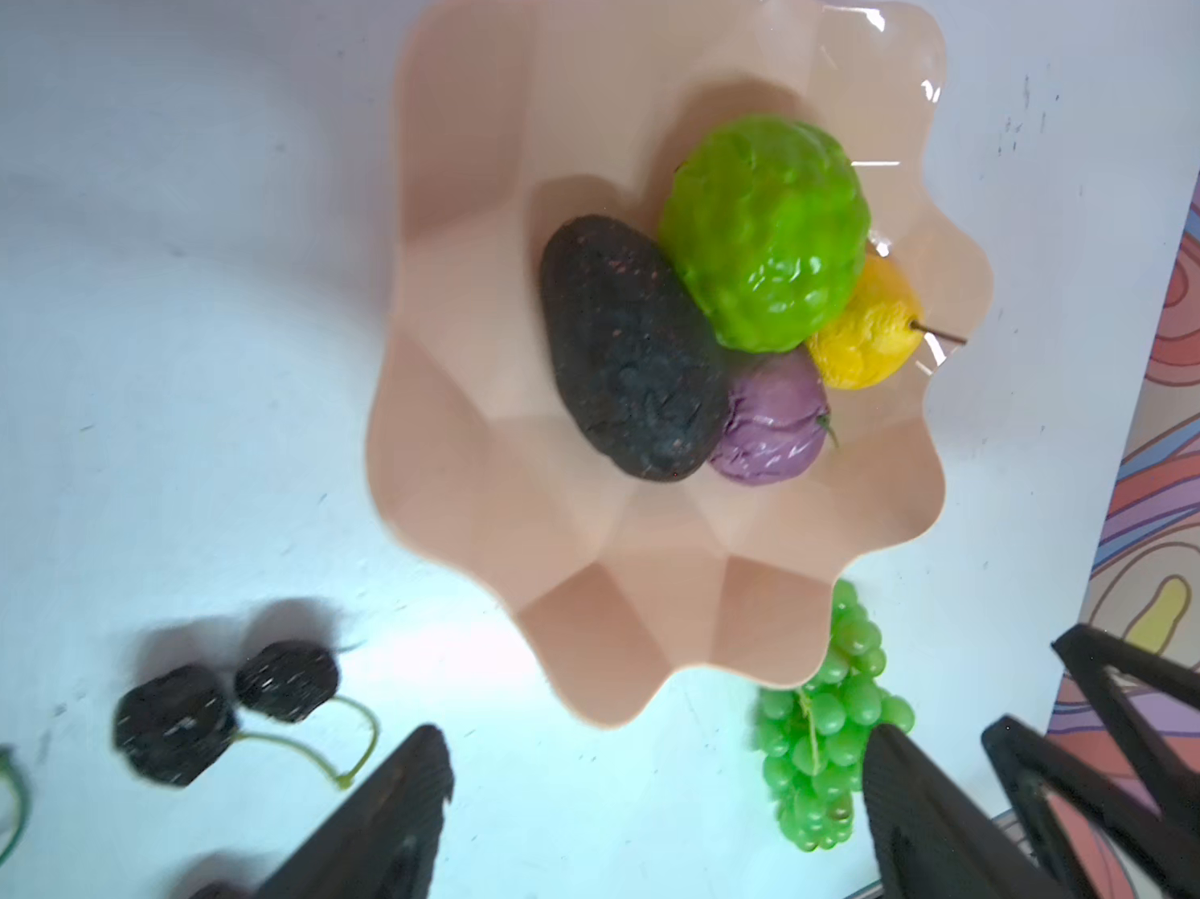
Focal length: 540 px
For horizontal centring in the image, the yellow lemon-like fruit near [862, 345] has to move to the left.
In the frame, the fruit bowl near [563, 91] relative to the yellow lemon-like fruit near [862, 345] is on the left.
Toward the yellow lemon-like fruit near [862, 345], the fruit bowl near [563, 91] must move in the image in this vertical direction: down.
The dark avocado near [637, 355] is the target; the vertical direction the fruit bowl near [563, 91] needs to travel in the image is down.
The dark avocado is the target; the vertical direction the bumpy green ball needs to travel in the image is down.
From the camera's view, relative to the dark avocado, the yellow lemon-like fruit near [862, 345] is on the right.
